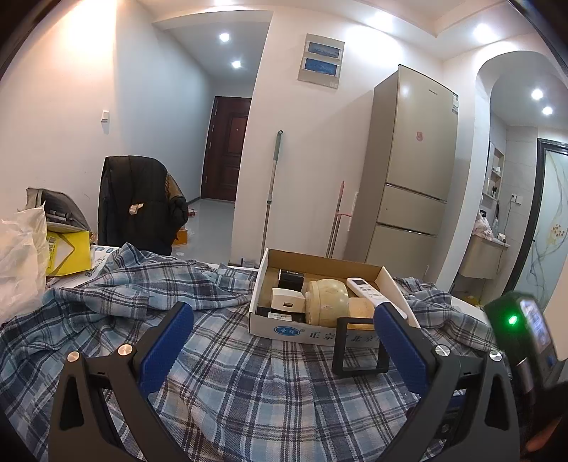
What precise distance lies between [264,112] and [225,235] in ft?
5.057

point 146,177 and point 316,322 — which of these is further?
point 146,177

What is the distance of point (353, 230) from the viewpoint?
165.0cm

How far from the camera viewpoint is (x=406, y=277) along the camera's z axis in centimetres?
136.4

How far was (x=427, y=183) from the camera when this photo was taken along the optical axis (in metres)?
1.132

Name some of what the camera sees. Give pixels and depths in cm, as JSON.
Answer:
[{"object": "cardboard box", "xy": [284, 329], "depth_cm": 24.6}, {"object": "plaid cloth", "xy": [249, 373], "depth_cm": 20.0}]

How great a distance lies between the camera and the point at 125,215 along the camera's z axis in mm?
1110

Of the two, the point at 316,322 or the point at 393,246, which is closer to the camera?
the point at 316,322

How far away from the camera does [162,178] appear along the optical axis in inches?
47.15

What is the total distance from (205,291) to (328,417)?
24.1cm

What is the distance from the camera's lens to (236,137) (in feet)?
12.568

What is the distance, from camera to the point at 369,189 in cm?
140.5

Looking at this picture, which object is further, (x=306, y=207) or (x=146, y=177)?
(x=306, y=207)

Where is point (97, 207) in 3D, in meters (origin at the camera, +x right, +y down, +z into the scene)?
(-1.553, -0.268, 1.308)

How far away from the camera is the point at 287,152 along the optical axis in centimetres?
155.3

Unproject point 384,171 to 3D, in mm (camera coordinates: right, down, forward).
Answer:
(610, -411, 1172)

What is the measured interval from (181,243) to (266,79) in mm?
1761

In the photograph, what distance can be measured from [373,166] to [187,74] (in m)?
2.898
